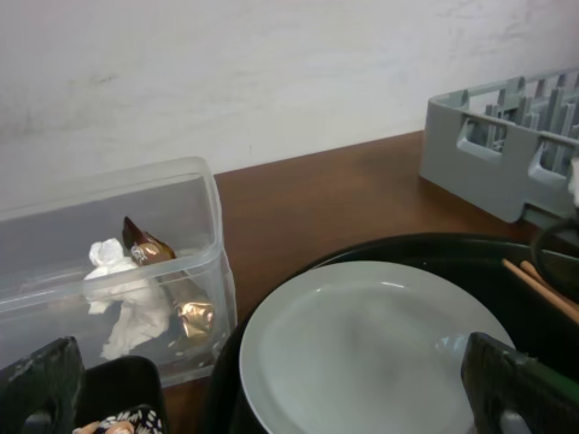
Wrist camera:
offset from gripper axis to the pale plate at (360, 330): right: 6.7 centimeters, then down: 14.5 centimeters
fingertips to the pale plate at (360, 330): 23.3 centimeters
